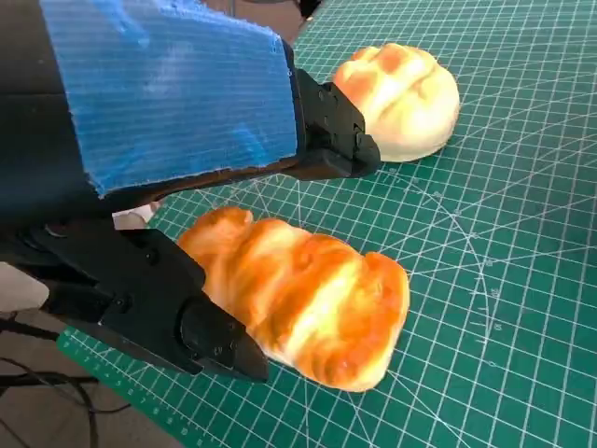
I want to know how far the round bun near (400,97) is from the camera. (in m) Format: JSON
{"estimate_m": 0.197}

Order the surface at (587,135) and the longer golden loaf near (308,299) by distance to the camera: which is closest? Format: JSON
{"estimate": "longer golden loaf near (308,299)"}

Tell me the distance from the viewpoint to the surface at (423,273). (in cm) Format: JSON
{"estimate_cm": 17.9}

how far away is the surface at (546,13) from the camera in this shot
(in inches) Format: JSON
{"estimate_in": 10.5}

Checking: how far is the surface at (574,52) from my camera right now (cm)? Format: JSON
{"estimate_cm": 23.7}

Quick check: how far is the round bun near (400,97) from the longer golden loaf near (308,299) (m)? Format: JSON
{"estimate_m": 0.124}

